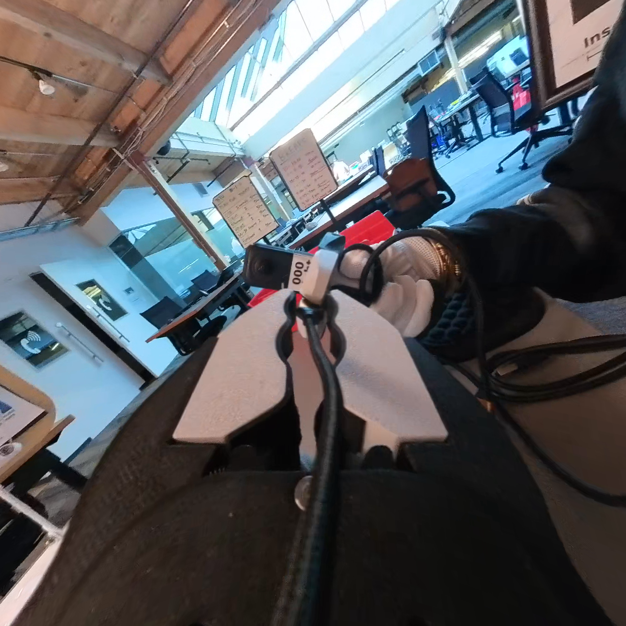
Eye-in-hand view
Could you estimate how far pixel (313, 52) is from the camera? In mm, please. Pixel (313, 52) sits about 4727 mm away.
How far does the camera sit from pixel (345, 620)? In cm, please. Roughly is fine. About 4 cm from the camera.
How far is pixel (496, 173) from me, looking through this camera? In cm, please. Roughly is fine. The camera is 293 cm from pixel (496, 173).
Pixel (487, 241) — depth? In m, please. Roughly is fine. Looks like 0.25 m.
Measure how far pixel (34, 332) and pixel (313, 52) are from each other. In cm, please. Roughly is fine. Best guess: 640 cm.
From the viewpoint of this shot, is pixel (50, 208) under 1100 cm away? yep
